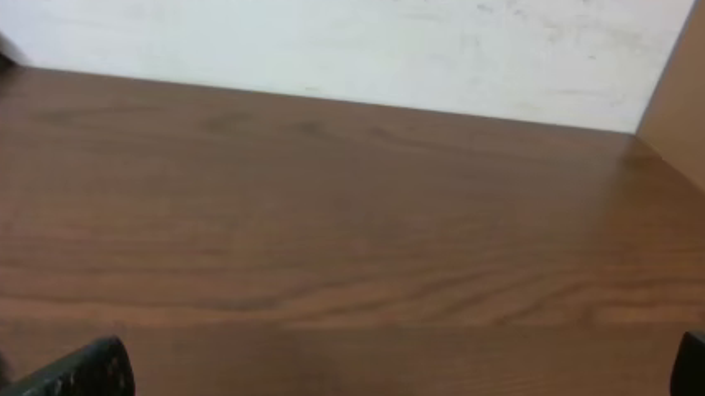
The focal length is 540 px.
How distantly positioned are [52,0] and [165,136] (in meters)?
0.178

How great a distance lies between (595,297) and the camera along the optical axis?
383 millimetres

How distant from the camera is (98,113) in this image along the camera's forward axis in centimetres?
49.5

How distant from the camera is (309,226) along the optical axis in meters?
0.404

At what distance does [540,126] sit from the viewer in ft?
2.124

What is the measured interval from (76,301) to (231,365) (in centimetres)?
9.8

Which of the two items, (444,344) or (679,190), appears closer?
(444,344)

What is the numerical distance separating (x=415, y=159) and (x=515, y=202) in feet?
0.344

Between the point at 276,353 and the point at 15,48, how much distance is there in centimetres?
43.5

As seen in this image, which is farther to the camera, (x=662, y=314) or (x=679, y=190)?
(x=679, y=190)

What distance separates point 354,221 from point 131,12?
12.31 inches

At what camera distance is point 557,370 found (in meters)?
0.319

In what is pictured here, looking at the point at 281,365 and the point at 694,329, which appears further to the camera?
the point at 694,329

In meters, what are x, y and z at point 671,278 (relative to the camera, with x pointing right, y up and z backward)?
(0.262, -0.066, -0.420)

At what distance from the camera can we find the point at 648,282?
16.10 inches

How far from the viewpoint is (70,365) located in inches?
3.31

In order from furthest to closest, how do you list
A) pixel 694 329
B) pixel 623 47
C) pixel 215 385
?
1. pixel 623 47
2. pixel 694 329
3. pixel 215 385

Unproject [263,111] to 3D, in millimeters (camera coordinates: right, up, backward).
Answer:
(-89, 89, -555)

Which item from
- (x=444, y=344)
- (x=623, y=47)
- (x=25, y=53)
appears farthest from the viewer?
(x=623, y=47)

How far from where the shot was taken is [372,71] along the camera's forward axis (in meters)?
0.593

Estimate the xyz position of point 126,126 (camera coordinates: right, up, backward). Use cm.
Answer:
(-19.7, 6.3, -48.4)

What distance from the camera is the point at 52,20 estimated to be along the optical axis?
1.726 feet

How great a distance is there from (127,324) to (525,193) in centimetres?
35.5
